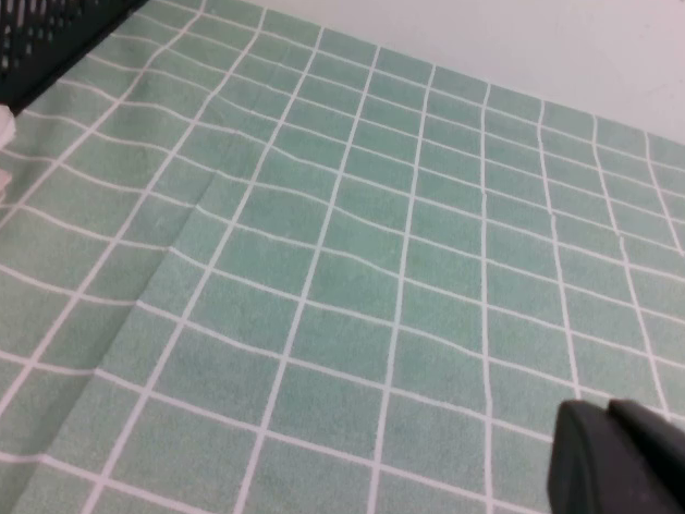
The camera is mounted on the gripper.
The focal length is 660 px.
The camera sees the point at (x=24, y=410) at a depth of 24.4 cm.
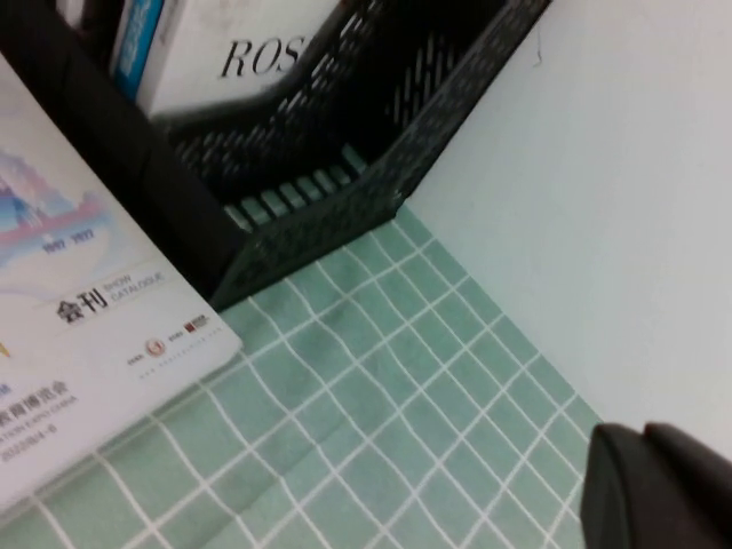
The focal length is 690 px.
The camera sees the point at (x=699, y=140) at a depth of 50.5 cm.
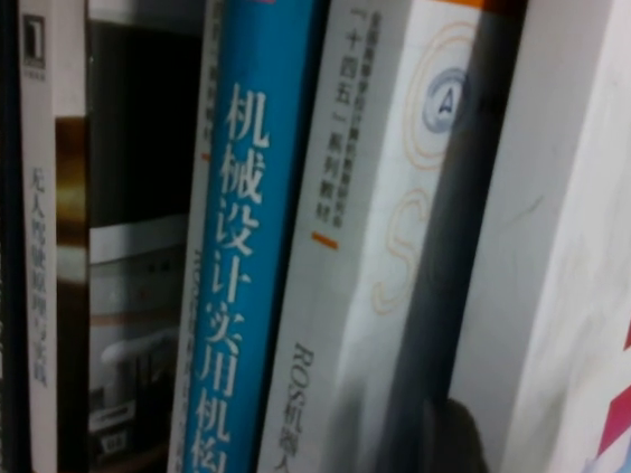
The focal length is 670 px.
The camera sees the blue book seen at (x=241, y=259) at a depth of 13.0 cm.
